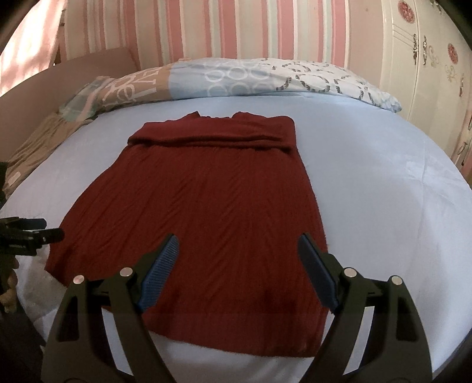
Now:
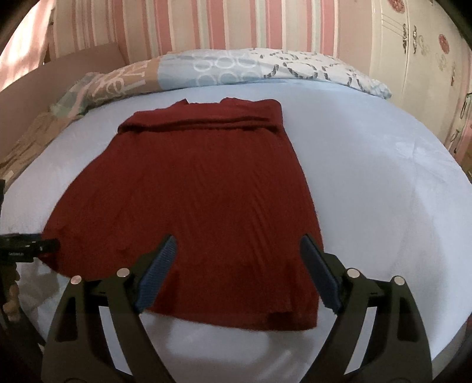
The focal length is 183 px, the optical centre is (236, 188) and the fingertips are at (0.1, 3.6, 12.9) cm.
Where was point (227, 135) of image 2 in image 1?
[238, 155]
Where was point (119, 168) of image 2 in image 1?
[129, 185]
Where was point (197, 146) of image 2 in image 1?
[207, 165]
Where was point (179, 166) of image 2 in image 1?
[189, 186]
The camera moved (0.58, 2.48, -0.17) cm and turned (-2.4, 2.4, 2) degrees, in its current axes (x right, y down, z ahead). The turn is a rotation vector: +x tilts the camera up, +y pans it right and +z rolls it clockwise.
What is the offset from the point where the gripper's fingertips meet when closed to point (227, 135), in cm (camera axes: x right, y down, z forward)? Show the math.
In image 1: (238, 155)
Lens distortion: too large to triangulate
Depth: about 34.3 cm
Right of the camera: about -1.7 cm
Down from the camera: about -10.3 cm
Offset = (right, down, depth) - fingertips = (-1.7, -10.3, 34.3) - (0.1, 3.6, 12.9) = (-1.8, -13.9, 21.4) cm
Between the fingers? no
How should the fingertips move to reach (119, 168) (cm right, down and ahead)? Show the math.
In image 1: (129, 185)
Lens distortion: too large to triangulate
Depth: about 27.1 cm
Right of the camera: about -20.2 cm
Down from the camera: about -3.5 cm
Offset = (right, down, depth) - fingertips = (-20.2, -3.5, 27.1) - (0.1, 3.6, 12.9) = (-20.3, -7.1, 14.2) cm
Between the fingers? no
